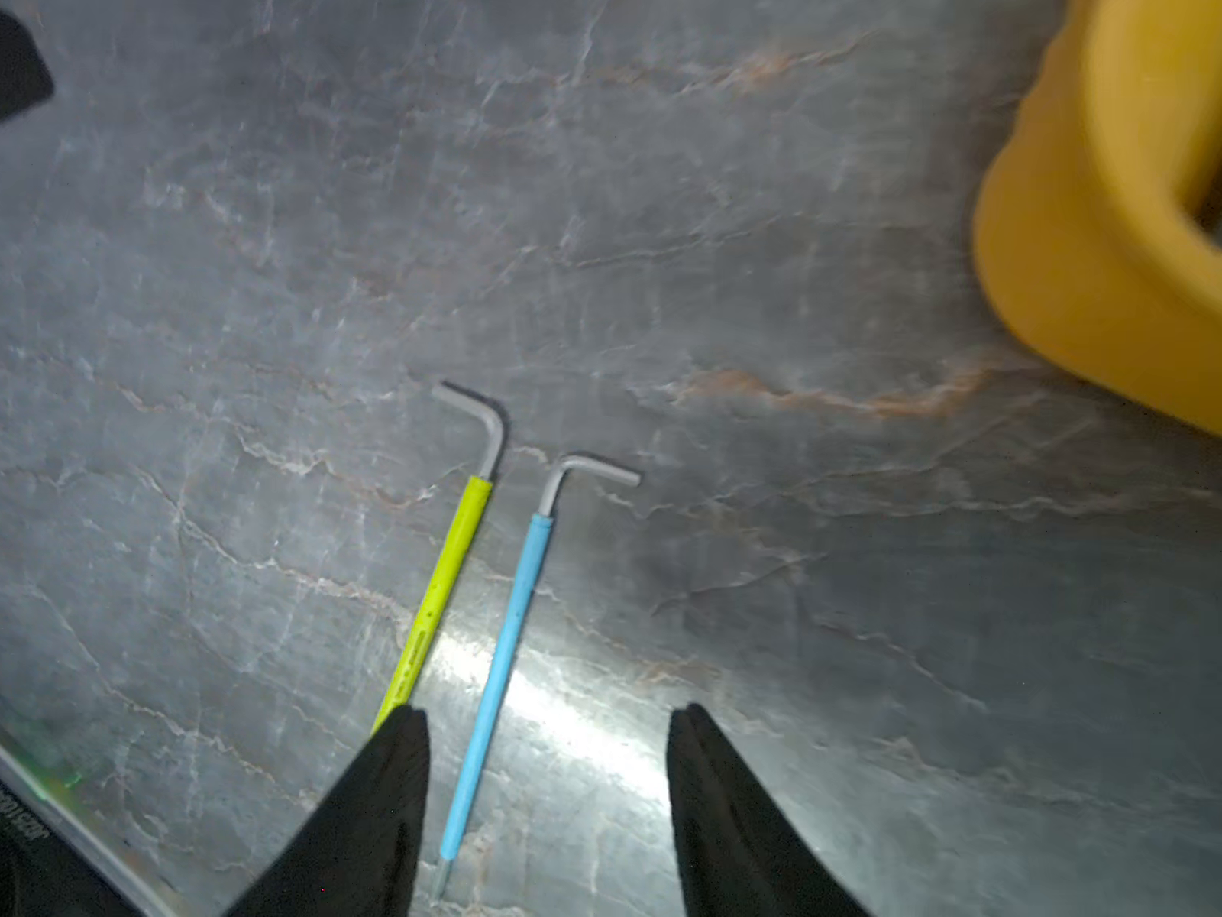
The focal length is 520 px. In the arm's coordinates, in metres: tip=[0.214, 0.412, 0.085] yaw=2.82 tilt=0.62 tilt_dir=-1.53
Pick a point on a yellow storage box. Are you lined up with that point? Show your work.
Yellow storage box: at (1075, 260)
Where the gripper would land if lowered vertically: (597, 646)
Error right in the picture ≈ 0.102 m
Error up in the picture ≈ 0.086 m
Picture right, in the arm's axes = (cos(yaw), sin(yaw)) = (cos(2.82), sin(2.82)) = (-0.949, 0.316)
Picture up, in the arm's axes = (-sin(yaw), cos(yaw)) = (-0.316, -0.949)
Move = error right × picture right + error up × picture up = 0.102 × (-0.949, 0.316) + 0.086 × (-0.316, -0.949) = (-0.124, -0.049) m
Target = tip + move = (0.214, 0.412) + (-0.124, -0.049) = (0.090, 0.363) m
Distance to move = √((-0.124)² + (-0.049)²) = 0.133 m
Lined up (within 0.02 m)? 0.133 ≥ 0.02, so no
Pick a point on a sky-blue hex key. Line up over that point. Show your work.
Sky-blue hex key: at (505, 636)
Where the gripper would land if lowered vertically: (597, 646)
Error right in the picture ≈ -0.029 m
Error up in the picture ≈ 0.002 m
Picture right, in the arm's axes = (cos(yaw), sin(yaw)) = (cos(2.82), sin(2.82)) = (-0.949, 0.316)
Picture up, in the arm's axes = (-sin(yaw), cos(yaw)) = (-0.316, -0.949)
Move = error right × picture right + error up × picture up = -0.029 × (-0.949, 0.316) + 0.002 × (-0.316, -0.949) = (0.027, -0.011) m
Target = tip + move = (0.214, 0.412) + (0.027, -0.011) = (0.241, 0.401) m
Distance to move = √(0.027² + (-0.011)²) = 0.029 m
Lined up to begin with (within 0.02 m)? 0.029 ≥ 0.02, so no
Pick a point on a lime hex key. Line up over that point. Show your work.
Lime hex key: at (441, 604)
Where the gripper would land if lowered vertically: (597, 646)
Error right in the picture ≈ -0.053 m
Error up in the picture ≈ 0.010 m
Picture right, in the arm's axes = (cos(yaw), sin(yaw)) = (cos(2.82), sin(2.82)) = (-0.949, 0.316)
Picture up, in the arm's axes = (-sin(yaw), cos(yaw)) = (-0.316, -0.949)
Move = error right × picture right + error up × picture up = -0.053 × (-0.949, 0.316) + 0.010 × (-0.316, -0.949) = (0.047, -0.026) m
Target = tip + move = (0.214, 0.412) + (0.047, -0.026) = (0.261, 0.386) m
Distance to move = √(0.047² + (-0.026)²) = 0.054 m
Lined up to begin with (within 0.02 m)? 0.054 ≥ 0.02, so no
